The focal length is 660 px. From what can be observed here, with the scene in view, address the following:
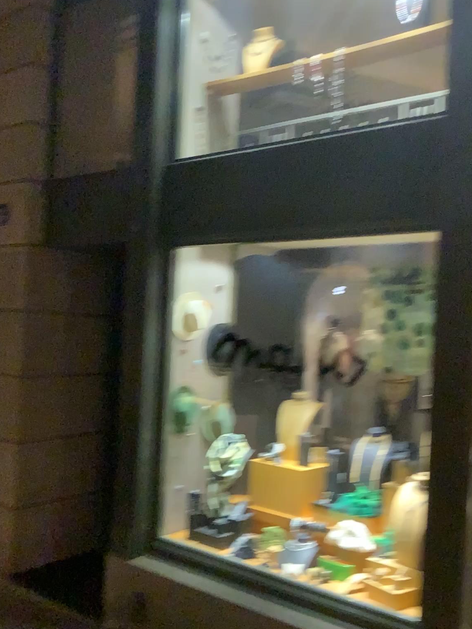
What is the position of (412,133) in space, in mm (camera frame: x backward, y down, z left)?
(-3077, -833, -810)

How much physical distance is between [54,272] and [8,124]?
1126 mm

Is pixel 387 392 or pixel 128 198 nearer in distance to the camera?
pixel 128 198

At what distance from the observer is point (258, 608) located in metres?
3.31

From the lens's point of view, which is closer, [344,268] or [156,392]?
[156,392]

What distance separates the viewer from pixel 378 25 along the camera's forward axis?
368 centimetres

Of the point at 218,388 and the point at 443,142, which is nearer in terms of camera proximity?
the point at 443,142

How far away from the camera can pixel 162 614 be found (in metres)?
3.68

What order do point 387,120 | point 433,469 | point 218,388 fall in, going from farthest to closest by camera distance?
1. point 218,388
2. point 387,120
3. point 433,469

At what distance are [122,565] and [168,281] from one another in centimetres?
174

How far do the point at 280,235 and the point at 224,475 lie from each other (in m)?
1.55

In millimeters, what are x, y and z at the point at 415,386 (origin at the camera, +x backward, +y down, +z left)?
(-4385, 476, -1189)

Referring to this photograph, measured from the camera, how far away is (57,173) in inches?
185

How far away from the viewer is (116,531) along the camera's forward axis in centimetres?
402

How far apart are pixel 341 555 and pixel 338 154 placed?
84.8 inches

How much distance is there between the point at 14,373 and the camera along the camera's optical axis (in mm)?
4704

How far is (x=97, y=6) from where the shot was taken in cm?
453

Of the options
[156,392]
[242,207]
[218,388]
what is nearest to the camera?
[242,207]

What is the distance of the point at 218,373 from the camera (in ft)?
14.7

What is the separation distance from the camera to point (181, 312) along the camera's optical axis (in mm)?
4181

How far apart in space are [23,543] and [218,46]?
12.3ft

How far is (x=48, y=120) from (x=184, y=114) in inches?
47.6

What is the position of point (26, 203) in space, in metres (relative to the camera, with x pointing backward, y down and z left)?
(-4.72, -0.80, 1.51)
